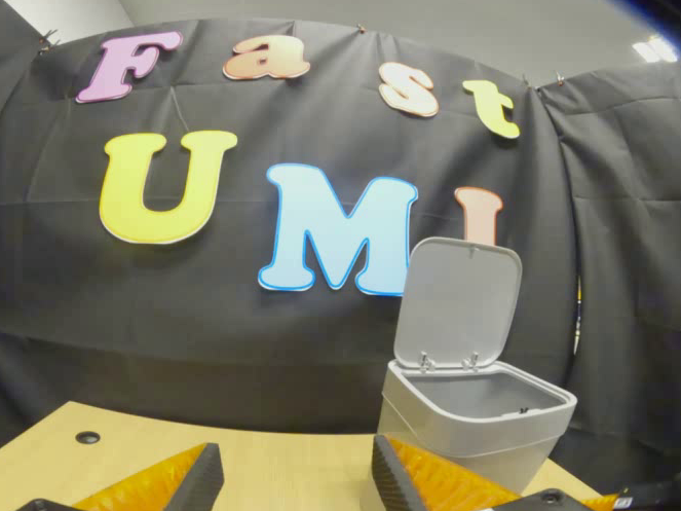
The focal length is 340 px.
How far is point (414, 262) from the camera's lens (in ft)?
1.526

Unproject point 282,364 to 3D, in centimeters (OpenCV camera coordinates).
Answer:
(-12.6, 27.9, 69.7)

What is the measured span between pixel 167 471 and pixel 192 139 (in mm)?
773

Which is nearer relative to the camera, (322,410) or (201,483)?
(201,483)

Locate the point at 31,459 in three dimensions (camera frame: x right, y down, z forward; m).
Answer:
(-0.579, 0.424, 0.289)

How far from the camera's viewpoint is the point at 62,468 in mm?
312

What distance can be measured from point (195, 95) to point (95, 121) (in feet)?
0.920

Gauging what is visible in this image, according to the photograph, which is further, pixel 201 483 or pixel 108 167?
pixel 108 167

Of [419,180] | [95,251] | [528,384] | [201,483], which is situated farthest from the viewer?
[419,180]

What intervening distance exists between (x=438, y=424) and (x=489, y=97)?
43.72 inches

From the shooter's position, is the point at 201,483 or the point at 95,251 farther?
the point at 95,251

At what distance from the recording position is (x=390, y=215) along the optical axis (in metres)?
0.770

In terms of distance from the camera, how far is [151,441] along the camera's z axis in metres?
0.515

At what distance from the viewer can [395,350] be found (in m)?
0.471

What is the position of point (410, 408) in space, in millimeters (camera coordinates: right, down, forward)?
(90, 199, 345)

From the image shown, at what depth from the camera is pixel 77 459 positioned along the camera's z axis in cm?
36.0

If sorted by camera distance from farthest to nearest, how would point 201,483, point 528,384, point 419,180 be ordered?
1. point 419,180
2. point 528,384
3. point 201,483

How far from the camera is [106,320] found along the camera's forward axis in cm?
60.4

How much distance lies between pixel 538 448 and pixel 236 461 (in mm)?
559

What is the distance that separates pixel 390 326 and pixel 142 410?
2.172 feet

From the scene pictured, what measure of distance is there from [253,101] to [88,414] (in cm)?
100.2

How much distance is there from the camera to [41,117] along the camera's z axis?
56.3cm

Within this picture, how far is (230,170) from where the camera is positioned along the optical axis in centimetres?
69.7
